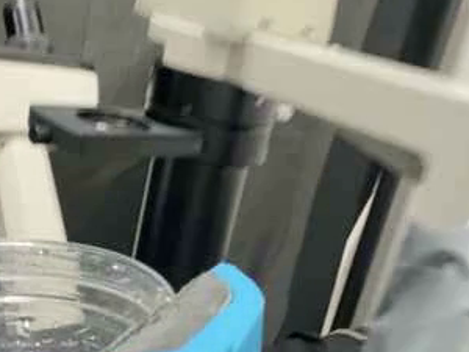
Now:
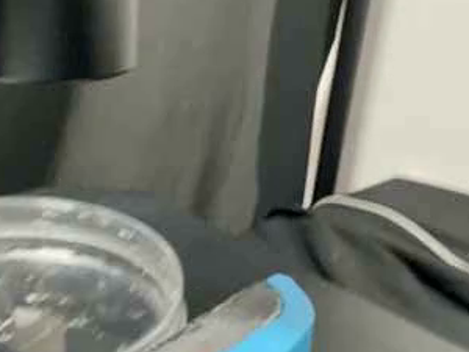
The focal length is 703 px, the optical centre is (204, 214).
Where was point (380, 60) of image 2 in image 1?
[401, 223]
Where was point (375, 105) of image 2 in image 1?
[393, 258]
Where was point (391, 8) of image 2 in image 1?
[414, 184]
